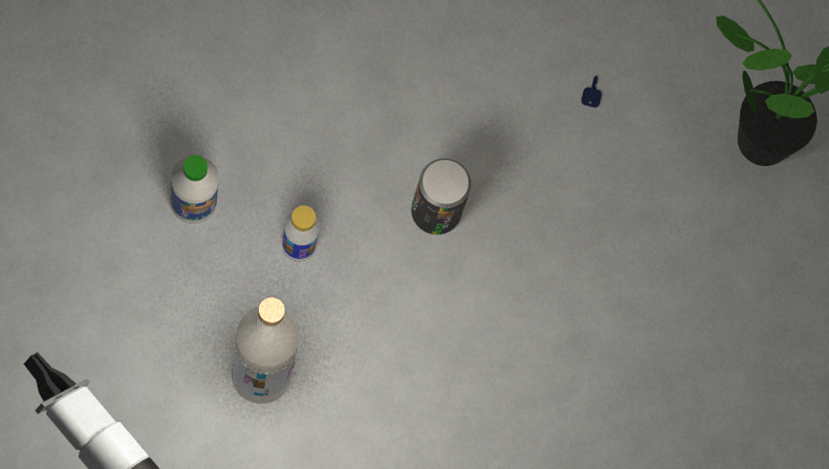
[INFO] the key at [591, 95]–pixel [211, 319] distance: 0.6 m
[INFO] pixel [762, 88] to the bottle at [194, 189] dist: 0.8 m
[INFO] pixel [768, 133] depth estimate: 3.6 m
